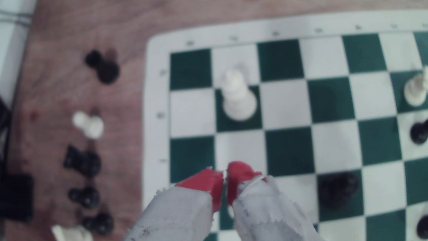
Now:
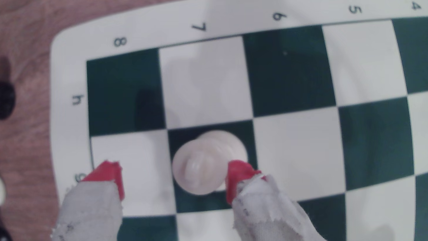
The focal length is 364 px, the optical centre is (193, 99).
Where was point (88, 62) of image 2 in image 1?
[171, 54]
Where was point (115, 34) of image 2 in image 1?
[187, 39]
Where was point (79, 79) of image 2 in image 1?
[165, 62]
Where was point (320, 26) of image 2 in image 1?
[297, 39]
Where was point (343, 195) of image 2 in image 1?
[309, 126]
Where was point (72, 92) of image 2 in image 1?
[160, 68]
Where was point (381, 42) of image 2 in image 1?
[333, 47]
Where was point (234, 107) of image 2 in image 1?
[249, 78]
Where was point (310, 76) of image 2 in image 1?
[291, 64]
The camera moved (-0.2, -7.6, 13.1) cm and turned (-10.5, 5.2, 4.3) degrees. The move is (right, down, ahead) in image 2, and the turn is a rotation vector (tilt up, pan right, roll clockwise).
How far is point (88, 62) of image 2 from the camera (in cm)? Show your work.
In image 1: (171, 54)
Lens distortion: small
Without the rotation = (171, 54) rotated by (10.5, -5.2, -4.3) degrees = (130, -14)
Parallax in y = -14 - 62 = -76 px
Pixels from centre = -14 - 99 = -113 px
Depth = (focal length * move down - pixels from centre * move ahead) / parallax = (364 * (-7.6) - (-113) * 13.1) / (-76) = (-2766.4 - (-1480.3)) / (-76) = -1286.1 / (-76) = 16.9 cm
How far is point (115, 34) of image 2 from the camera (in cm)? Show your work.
In image 1: (187, 39)
Lens distortion: small
Without the rotation = (187, 39) rotated by (10.5, -5.2, -4.3) degrees = (145, -31)
Parallax in y = -31 - 34 = -65 px
Pixels from centre = -31 - 99 = -130 px
Depth = (focal length * move down - pixels from centre * move ahead) / parallax = (364 * (-7.6) - (-130) * 13.1) / (-65) = (-2766.4 - (-1703)) / (-65) = -1063.4 / (-65) = 16.4 cm
